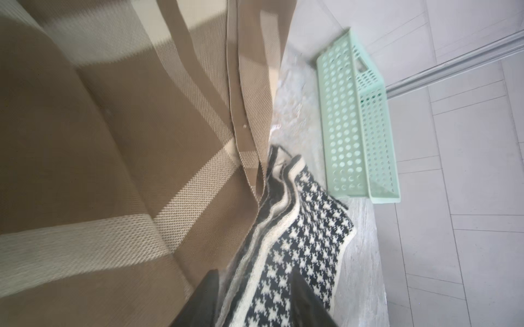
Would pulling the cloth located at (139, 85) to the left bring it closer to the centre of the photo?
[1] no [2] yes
1

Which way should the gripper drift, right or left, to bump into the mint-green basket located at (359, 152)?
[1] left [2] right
2

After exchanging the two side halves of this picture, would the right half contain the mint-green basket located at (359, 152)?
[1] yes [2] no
2

